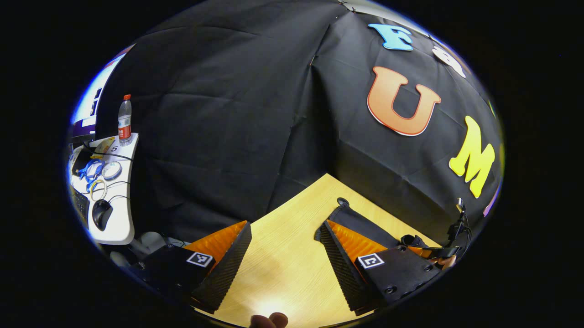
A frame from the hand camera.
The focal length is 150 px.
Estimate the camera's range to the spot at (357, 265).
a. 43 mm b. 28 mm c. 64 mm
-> c
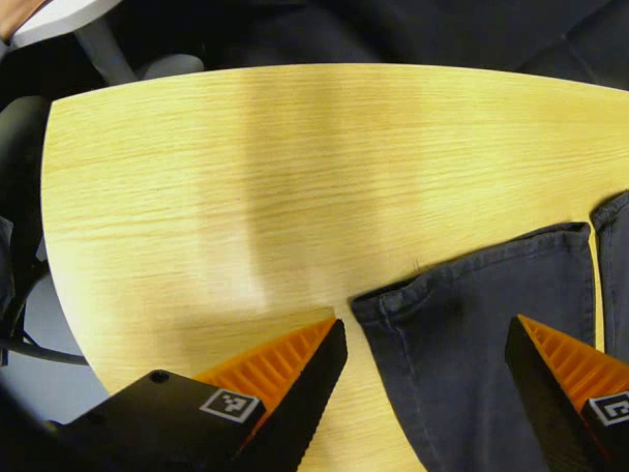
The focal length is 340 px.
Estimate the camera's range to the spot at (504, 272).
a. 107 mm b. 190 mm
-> b
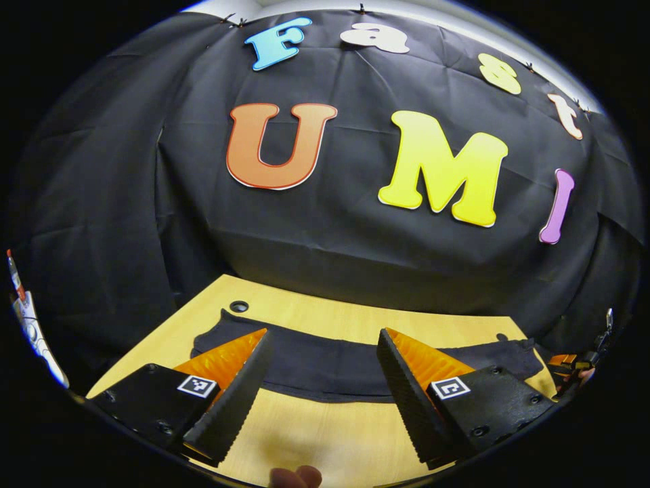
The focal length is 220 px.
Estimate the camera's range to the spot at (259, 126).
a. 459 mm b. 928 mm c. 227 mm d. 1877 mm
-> a
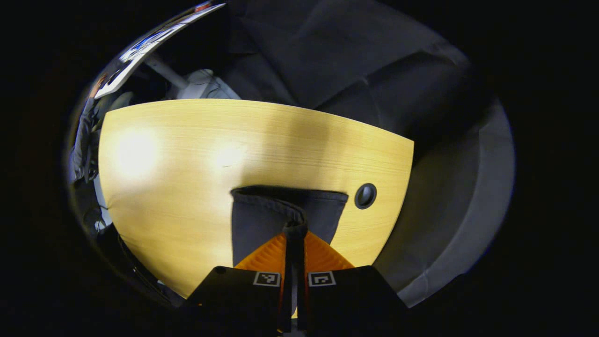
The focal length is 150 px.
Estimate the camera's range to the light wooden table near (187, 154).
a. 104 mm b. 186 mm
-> b
